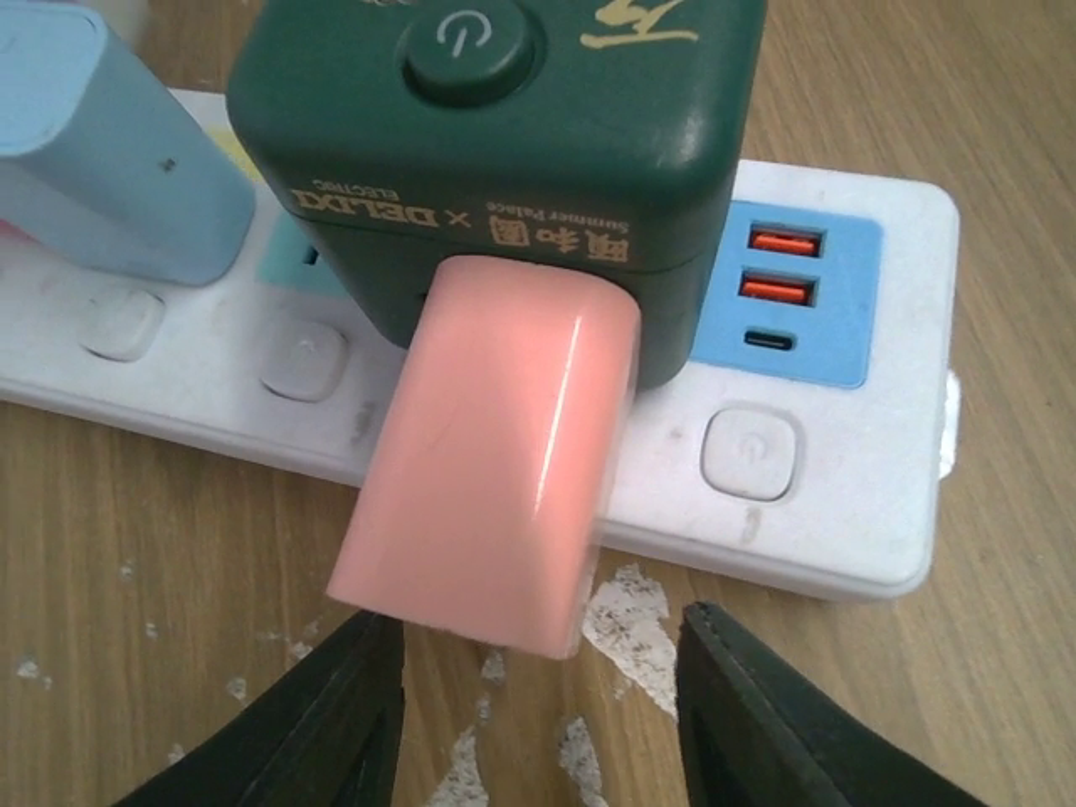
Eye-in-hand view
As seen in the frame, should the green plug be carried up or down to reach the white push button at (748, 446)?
Down.
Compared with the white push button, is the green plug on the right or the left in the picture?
Left.
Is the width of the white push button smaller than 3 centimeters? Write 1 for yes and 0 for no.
1
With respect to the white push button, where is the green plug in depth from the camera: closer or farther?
Closer.
